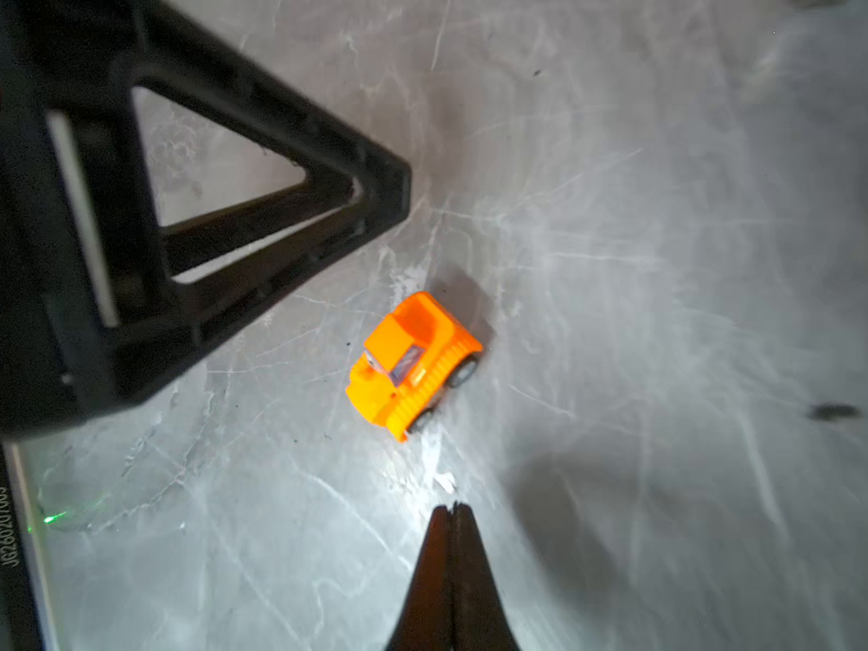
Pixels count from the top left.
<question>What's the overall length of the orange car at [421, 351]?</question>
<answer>4.1 centimetres</answer>
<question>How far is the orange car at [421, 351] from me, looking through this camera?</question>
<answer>11.2 centimetres</answer>
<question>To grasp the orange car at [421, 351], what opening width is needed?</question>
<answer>2.8 centimetres</answer>
